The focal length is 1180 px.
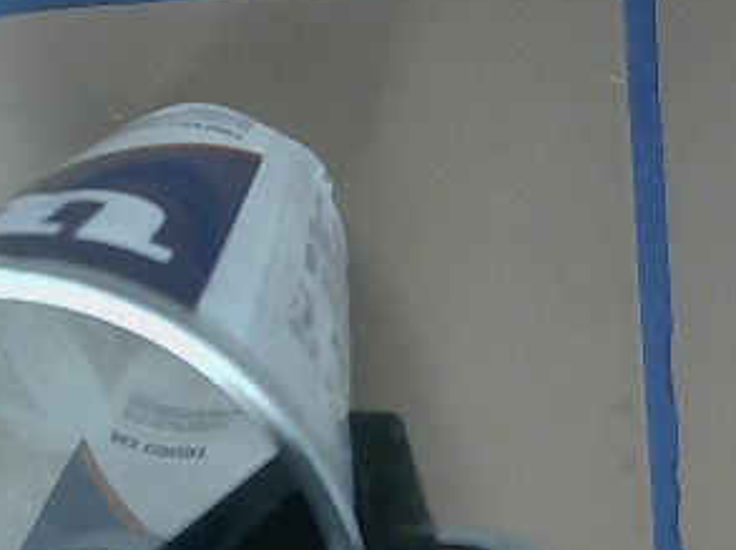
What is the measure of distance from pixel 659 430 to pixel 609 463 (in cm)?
1.9

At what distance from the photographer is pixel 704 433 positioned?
38.8 cm

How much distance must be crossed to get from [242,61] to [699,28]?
5.47 inches

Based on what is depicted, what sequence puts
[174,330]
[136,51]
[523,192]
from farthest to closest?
[523,192]
[136,51]
[174,330]

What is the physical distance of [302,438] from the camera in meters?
0.129

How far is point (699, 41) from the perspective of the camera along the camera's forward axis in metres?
0.365

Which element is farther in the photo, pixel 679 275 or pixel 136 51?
pixel 679 275

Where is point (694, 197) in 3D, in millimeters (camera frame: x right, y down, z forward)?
(100, -24, 373)

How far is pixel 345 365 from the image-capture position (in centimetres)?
18.3

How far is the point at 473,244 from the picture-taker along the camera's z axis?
366mm

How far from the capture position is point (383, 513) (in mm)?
138

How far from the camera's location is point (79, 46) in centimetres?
33.8

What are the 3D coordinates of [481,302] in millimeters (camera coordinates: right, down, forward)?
(34, 8, 370)

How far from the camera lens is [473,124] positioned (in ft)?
1.179

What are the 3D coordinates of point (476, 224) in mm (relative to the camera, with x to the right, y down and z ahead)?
(33, -16, 365)

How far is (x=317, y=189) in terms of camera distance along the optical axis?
28.7cm

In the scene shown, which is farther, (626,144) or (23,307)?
(626,144)

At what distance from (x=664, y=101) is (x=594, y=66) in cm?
2.5

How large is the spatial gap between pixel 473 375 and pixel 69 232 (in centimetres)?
24.3

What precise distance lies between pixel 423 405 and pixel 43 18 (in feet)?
0.543

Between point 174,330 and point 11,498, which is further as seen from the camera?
point 11,498

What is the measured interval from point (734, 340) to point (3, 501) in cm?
26.0

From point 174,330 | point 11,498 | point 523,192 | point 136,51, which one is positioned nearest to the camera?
point 174,330
